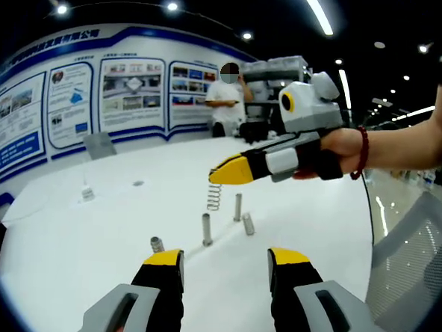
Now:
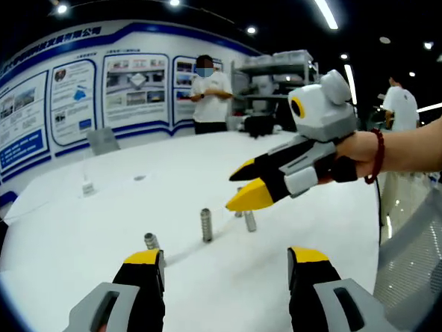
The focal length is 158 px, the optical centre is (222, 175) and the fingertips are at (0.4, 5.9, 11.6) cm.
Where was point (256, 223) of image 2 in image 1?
[254, 227]
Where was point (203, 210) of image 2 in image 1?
[204, 215]
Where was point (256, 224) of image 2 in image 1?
[254, 228]
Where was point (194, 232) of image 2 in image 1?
[195, 236]
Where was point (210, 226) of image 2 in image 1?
[210, 230]
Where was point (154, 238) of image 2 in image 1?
[159, 242]
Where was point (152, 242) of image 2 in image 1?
[158, 246]
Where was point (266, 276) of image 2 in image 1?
[265, 276]
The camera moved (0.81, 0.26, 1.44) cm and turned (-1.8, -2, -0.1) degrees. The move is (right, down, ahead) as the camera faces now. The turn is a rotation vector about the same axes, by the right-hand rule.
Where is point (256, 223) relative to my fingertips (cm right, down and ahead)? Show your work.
Same point in image 1: (254, 227)
Lens distortion: small
Corrected for the turn = (254, 227) rotated by (1.8, 2, 0.1) degrees = (259, 222)
Shift in x = 259 - 256 = 3 px, too small to triangulate
Depth by eye: about 27.1 cm
Right of the camera: about 6.0 cm
Down from the camera: about 8.6 cm
Offset = (right, down, depth) - fingertips = (6.0, 8.6, 27.1) - (0.4, 5.9, 11.6) = (5.6, 2.7, 15.5) cm
If I closed now, would that point be between the fingertips? no
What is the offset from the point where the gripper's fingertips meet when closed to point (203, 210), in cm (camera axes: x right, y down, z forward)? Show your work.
Same point in image 1: (204, 215)
Lens distortion: small
Corrected for the turn = (204, 215) rotated by (1.8, 2, 0.1) degrees = (210, 210)
Shift in x = 210 - 203 = 7 px, too small to triangulate
Depth by eye: about 21.4 cm
Right of the camera = (x - centre x) * depth / focal length = (203 - 222) * 21.4 / 158 = -2.6 cm
Down from the camera = (y - centre y) * depth / focal length = (210 - 175) * 21.4 / 158 = 4.7 cm
Offset = (right, down, depth) - fingertips = (-2.6, 4.7, 21.4) - (0.4, 5.9, 11.6) = (-3.0, -1.2, 9.8) cm
If I closed now, would that point be between the fingertips? no
